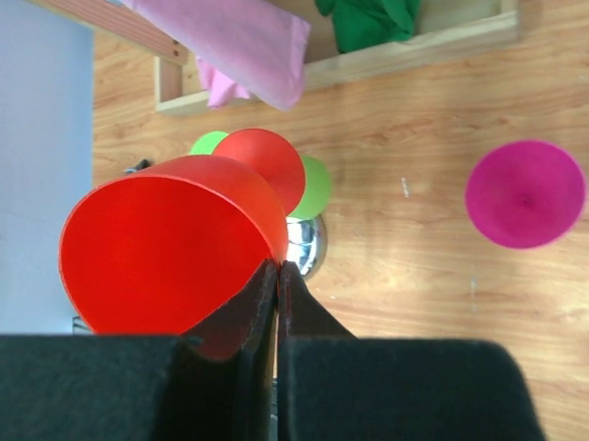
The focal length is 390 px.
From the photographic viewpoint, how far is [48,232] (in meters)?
0.884

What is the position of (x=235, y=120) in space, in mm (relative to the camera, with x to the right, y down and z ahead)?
(-100, -172, 667)

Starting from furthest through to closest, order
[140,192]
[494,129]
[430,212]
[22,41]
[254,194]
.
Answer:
[22,41] → [430,212] → [494,129] → [140,192] → [254,194]

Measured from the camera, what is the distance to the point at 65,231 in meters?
0.145

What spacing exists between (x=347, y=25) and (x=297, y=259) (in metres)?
0.332

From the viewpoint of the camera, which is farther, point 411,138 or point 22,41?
point 22,41

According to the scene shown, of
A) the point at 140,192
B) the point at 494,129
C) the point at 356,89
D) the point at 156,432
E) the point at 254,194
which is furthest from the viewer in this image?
the point at 356,89

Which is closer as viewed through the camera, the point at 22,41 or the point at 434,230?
the point at 434,230

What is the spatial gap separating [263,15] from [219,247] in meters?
0.240

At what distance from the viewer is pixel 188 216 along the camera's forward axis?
19.9cm

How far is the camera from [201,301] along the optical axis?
19.2cm

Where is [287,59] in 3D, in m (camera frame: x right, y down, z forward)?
(-0.006, -0.155, 0.374)

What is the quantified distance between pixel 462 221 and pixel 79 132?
0.882 meters

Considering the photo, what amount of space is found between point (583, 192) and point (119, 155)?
2.709 feet

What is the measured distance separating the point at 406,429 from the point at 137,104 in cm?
88.8

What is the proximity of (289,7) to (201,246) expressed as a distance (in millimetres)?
527

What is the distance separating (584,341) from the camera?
41.0cm

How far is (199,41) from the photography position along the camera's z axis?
31.3 centimetres

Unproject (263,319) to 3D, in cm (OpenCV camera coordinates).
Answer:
(-0.7, 2.2, 8.9)

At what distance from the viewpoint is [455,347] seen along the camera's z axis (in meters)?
0.033

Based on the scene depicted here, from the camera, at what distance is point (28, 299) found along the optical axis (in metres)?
0.854

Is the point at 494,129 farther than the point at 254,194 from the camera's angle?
Yes

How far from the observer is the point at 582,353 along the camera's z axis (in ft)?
1.346
